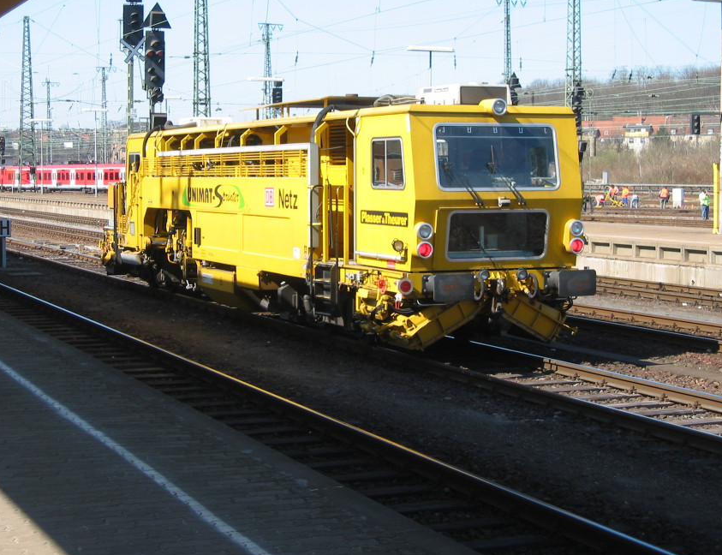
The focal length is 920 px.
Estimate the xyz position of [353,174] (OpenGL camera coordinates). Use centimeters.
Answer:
(-10, 138, -1223)

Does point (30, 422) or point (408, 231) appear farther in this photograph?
point (408, 231)

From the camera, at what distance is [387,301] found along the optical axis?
11.5m

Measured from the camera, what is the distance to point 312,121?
13031 millimetres

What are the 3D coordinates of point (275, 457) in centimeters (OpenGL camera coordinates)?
(-75, -158, -807)

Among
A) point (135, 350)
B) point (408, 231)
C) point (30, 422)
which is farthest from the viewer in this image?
point (135, 350)

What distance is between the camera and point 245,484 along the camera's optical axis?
287 inches

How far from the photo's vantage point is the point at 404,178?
1112 cm

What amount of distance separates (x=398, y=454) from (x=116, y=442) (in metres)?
2.64

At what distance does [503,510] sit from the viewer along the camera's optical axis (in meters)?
6.61

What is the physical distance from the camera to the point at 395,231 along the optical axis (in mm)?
11357

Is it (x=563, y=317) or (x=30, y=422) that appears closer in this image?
(x=30, y=422)

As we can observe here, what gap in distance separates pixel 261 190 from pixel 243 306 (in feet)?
7.42

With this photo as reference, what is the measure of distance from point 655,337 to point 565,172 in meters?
3.30

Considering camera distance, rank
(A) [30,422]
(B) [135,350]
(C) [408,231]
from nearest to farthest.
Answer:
(A) [30,422]
(C) [408,231]
(B) [135,350]

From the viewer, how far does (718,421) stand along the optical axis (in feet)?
29.8

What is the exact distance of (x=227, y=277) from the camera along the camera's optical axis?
613 inches

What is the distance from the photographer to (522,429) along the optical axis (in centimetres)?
911

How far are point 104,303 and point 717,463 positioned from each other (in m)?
13.8

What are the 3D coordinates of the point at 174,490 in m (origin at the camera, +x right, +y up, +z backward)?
(-1.43, -1.63, -7.07)

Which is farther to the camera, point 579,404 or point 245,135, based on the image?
point 245,135

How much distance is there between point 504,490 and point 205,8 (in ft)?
89.1

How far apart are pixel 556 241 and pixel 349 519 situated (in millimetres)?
6694
